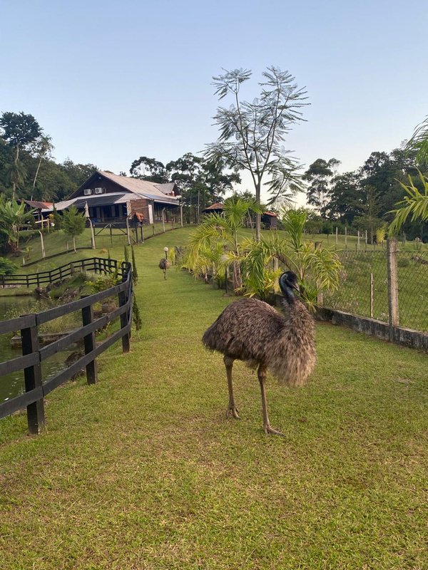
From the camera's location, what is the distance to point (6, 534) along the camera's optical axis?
8.54 feet

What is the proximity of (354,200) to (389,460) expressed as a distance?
53.8 metres

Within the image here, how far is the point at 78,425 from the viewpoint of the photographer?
423cm

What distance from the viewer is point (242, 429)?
3.98 m

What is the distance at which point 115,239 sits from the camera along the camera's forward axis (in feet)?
122

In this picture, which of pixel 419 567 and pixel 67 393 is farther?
pixel 67 393

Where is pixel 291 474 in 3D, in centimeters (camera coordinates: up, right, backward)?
(-145, 59, -317)

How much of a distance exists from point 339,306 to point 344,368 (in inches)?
140

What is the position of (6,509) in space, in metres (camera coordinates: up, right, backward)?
(-1.55, -1.43, -2.85)

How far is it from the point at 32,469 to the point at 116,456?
0.67m

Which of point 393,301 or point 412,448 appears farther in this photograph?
point 393,301

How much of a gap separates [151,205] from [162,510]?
1683 inches

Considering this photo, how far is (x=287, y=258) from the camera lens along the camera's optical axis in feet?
31.9

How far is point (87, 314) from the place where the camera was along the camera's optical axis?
17.2 feet

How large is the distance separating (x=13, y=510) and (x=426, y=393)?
13.9ft

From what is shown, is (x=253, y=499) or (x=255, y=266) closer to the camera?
(x=253, y=499)

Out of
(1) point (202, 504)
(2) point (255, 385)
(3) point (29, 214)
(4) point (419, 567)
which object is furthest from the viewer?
(3) point (29, 214)

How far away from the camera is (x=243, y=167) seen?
17.0 m

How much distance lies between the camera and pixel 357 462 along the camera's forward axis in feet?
10.8

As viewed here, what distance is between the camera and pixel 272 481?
10.1ft

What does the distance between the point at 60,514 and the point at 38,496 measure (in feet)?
1.04

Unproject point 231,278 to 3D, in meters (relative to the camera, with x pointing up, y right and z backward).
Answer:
(0.22, 0.64, -15.16)

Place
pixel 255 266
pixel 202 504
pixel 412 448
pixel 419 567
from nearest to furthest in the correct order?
pixel 419 567 → pixel 202 504 → pixel 412 448 → pixel 255 266
